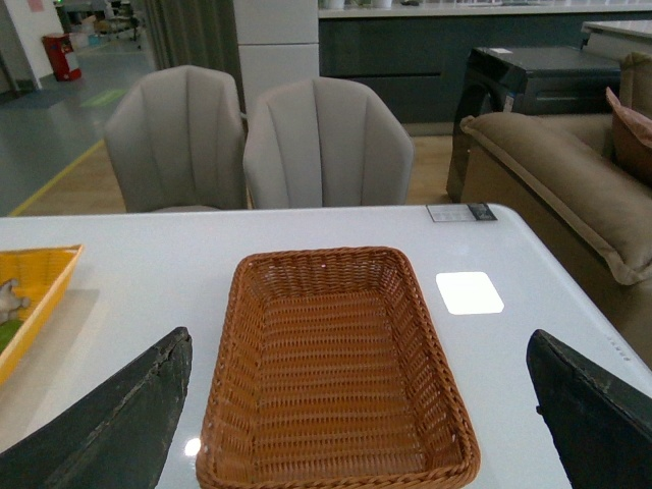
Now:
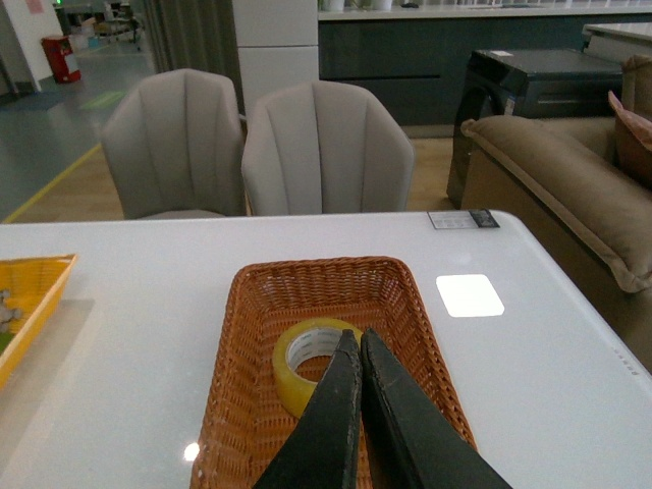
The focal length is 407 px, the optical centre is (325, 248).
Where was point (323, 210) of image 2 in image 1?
[323, 204]
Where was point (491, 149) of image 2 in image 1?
[490, 145]
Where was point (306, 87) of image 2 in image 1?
[306, 83]
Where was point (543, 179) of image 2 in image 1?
[541, 175]
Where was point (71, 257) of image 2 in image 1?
[78, 247]
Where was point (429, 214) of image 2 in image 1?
[428, 207]
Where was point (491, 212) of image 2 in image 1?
[489, 206]
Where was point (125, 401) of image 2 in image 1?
hidden
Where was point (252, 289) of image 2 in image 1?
[254, 278]
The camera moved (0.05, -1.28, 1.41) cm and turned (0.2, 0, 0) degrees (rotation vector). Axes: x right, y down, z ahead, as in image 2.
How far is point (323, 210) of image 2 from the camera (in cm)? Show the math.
In image 1: (323, 204)
Lens distortion: small
Corrected for the turn = (323, 204) rotated by (-0.2, 0, 0) degrees = (323, 205)
Disparity in y = 205 - 210 = -5 px, too small to triangulate
Depth ≈ 124.9 cm
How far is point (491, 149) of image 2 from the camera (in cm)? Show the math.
In image 1: (490, 145)
Lens distortion: small
Corrected for the turn = (490, 145) rotated by (-0.2, 0, 0) degrees = (490, 147)
Disparity in y = 147 - 149 = -2 px, too small to triangulate
Depth ≈ 150.0 cm
